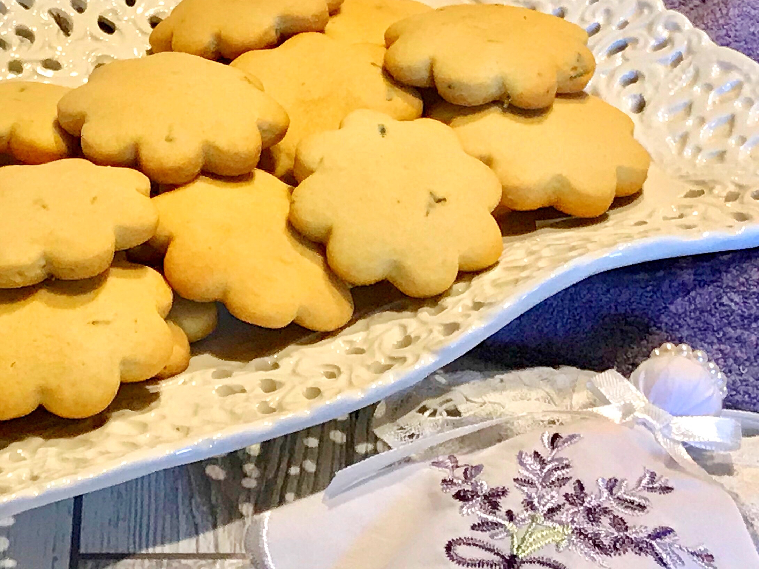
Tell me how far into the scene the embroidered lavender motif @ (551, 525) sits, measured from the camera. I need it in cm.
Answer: 44.6
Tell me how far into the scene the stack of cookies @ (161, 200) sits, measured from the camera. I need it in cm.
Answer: 47.4
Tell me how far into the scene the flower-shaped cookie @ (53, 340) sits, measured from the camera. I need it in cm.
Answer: 44.1
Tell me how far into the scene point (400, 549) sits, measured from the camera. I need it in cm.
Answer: 44.9
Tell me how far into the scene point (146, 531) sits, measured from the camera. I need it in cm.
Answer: 47.1
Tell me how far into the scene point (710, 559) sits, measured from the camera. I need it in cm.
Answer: 44.0
